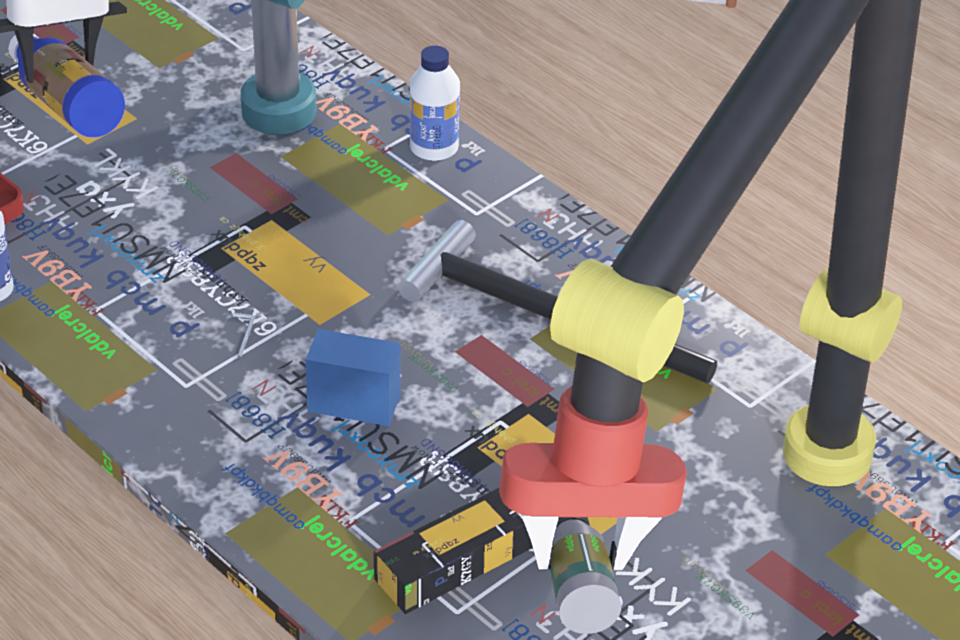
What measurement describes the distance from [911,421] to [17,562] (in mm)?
1233

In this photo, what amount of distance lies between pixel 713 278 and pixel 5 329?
1423mm

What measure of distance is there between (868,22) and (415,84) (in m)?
0.76

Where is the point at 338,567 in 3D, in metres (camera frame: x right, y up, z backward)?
(-0.128, -0.224, -2.186)

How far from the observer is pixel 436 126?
8.486 ft

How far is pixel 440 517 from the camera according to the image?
2.18m

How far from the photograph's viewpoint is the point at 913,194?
372.3 centimetres

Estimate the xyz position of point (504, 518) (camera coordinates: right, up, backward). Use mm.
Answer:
(22, -179, -2181)

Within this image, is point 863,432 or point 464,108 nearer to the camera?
point 863,432

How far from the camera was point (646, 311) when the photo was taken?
1.65 metres

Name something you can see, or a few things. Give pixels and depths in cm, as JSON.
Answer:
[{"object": "hammer", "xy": [513, 291], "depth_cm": 243.2}, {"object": "block", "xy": [353, 377], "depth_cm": 228.6}]

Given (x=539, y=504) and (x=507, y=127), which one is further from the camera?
(x=507, y=127)

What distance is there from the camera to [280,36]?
2573 mm

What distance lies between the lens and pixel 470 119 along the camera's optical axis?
3.84m

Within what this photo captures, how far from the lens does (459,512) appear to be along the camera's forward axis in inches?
86.04

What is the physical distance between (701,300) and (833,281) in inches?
13.57

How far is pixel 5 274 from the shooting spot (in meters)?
2.42

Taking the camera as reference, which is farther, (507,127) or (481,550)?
(507,127)
